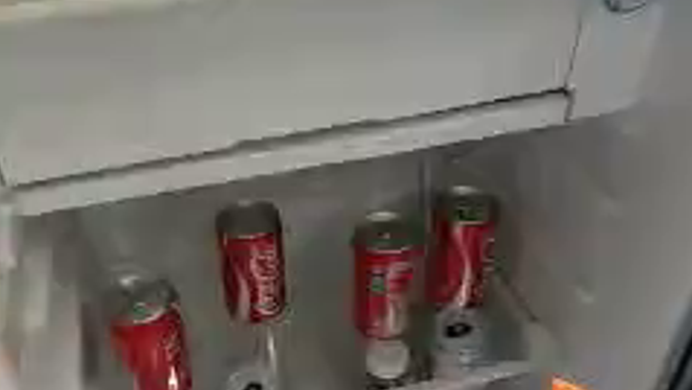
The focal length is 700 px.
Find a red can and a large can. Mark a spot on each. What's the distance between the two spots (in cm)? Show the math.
Red can: at (466, 216), depth ≈ 58.2 cm
Large can: at (388, 254), depth ≈ 55.6 cm
Gap in the image plane ≈ 7.6 cm
Depth gap = 58.2 − 55.6 = 2.6 cm
Total distance = √(gap in the image plane² + depth gap²) = √(7.6² + 2.6²) = 8.0 cm
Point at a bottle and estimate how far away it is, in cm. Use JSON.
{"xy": [254, 280], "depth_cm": 60.5}
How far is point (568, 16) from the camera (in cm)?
38.9
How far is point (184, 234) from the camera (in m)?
0.73
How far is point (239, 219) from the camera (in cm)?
58.8
